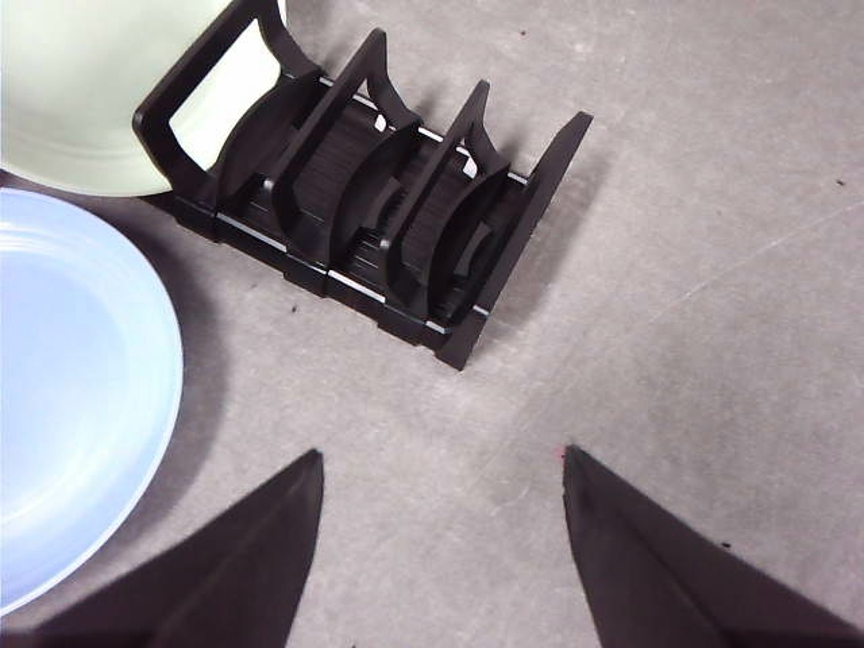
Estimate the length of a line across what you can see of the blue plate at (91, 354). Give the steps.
Actual span ≈ 15.1 cm
Opposite edges: (91, 215), (91, 554)
Span in pixels = 554 - 215 = 339 px
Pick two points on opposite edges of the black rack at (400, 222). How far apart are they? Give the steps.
Actual span ≈ 17.6 cm
Opposite edges: (178, 61), (526, 243)
Span in pixels = √((526 - 178)² + (243 - 61)²) = 393 px
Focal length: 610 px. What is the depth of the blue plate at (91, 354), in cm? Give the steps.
Distance = focal length × actual span / span in pixels = 610 × 15.1 / 339 = 27.2 cm
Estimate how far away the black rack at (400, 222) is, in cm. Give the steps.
Distance = focal length × actual span / span in pixels = 610 × 17.6 / 393 = 27.3 cm
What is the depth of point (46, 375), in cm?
28.9
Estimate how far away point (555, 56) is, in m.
0.403
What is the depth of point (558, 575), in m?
0.291
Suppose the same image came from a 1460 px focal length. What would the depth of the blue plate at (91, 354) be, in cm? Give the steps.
Distance = focal length × actual span / span in pixels = 1460 × 15.1 / 339 = 65.0 cm
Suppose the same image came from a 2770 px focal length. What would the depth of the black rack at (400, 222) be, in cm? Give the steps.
Distance = focal length × actual span / span in pixels = 2770 × 17.6 / 393 = 124.1 cm
